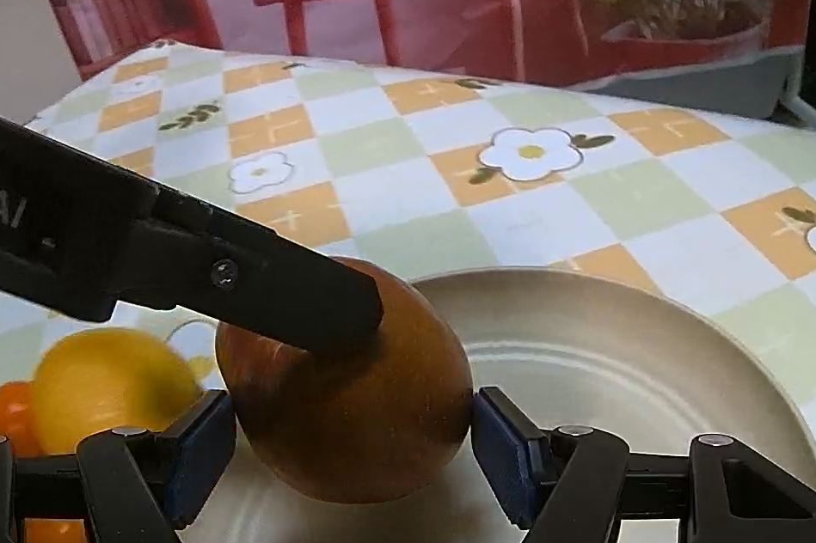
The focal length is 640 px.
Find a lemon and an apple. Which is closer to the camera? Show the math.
Lemon: pixel (108, 388), depth ≈ 19.4 cm
Apple: pixel (366, 423), depth ≈ 12.6 cm
Comparison: 12.6 < 19.4
Answer: apple
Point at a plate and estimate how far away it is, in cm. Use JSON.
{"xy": [641, 363], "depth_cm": 19.5}
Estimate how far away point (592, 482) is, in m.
0.080
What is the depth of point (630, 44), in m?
0.914
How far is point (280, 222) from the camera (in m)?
0.326
